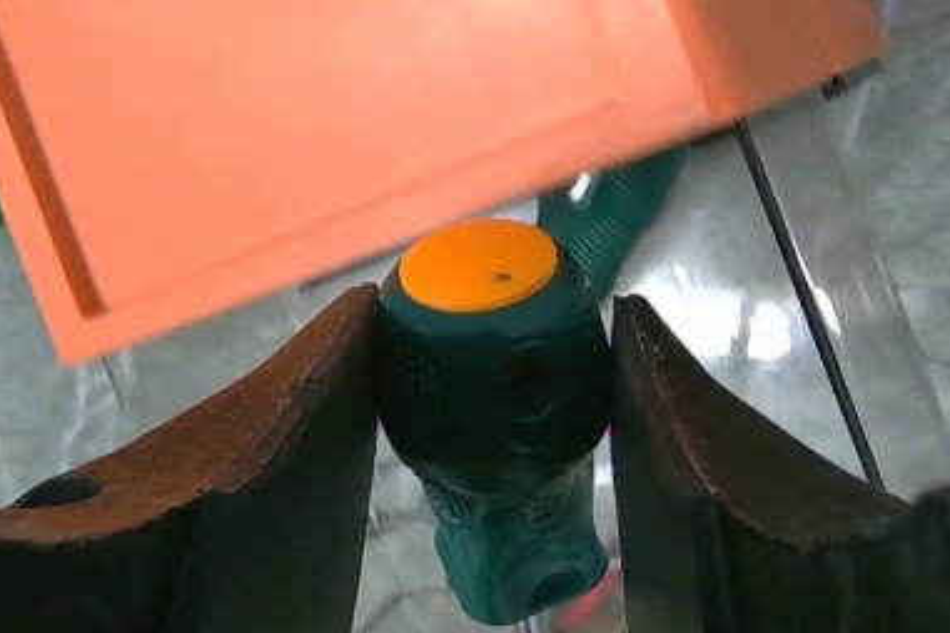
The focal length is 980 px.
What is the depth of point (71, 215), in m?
0.208
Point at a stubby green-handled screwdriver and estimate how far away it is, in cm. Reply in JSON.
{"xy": [492, 332], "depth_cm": 12.4}
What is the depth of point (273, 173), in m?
0.178
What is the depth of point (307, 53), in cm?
17.0
